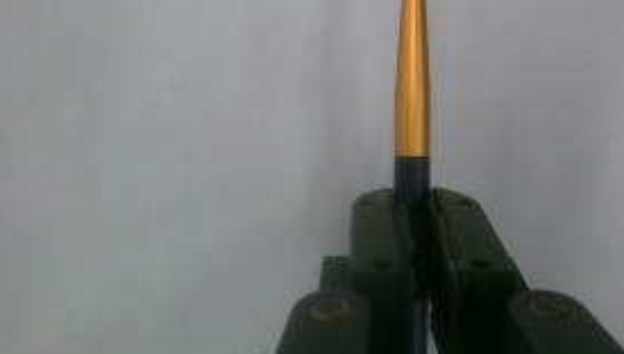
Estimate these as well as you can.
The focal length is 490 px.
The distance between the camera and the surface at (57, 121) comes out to 12.8cm.
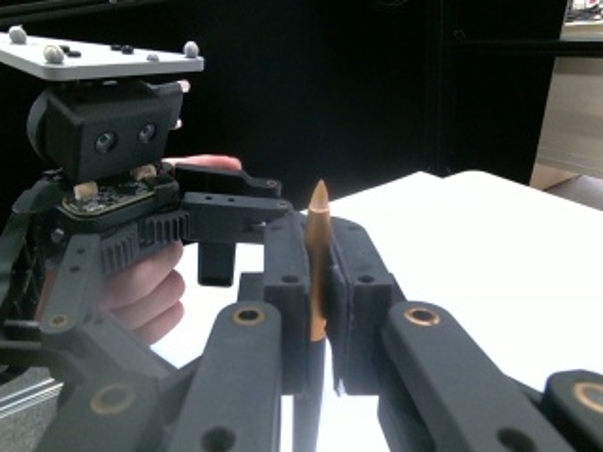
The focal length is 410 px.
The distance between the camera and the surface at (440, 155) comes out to 150.3cm.
